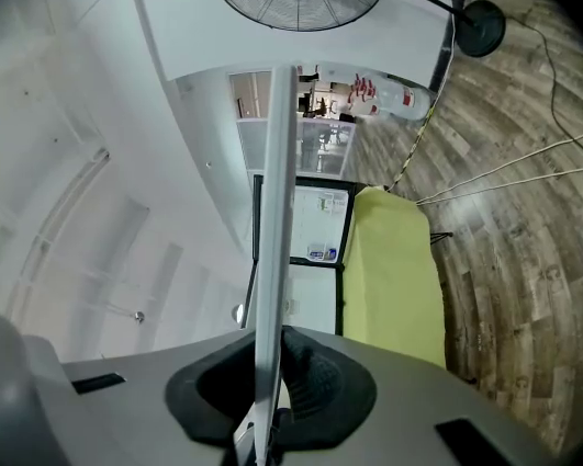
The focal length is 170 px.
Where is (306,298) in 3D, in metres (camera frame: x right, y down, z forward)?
(0.098, 0.400, 0.963)

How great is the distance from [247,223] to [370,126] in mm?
2998

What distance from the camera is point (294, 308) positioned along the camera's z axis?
3.048ft

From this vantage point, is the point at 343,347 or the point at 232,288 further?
the point at 232,288

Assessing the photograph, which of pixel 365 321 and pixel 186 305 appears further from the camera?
pixel 186 305

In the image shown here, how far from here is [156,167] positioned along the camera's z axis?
161.4 centimetres

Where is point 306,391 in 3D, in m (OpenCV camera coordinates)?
(0.011, 0.089, 0.070)

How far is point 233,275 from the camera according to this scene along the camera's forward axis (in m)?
3.695

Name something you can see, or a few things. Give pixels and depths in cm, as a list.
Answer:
- fridge (315, 237): 74.8 cm
- shelf (278, 208): 7.1 cm

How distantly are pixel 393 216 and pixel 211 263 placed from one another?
3704 millimetres

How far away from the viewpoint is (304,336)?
0.087m

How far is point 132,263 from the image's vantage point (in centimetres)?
194.0

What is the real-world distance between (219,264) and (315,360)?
3.970m

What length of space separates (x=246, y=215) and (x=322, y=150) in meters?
2.171

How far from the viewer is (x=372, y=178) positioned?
2.188 metres

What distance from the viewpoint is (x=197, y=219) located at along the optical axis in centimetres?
260.2

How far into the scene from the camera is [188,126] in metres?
1.408

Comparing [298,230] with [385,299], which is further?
[298,230]
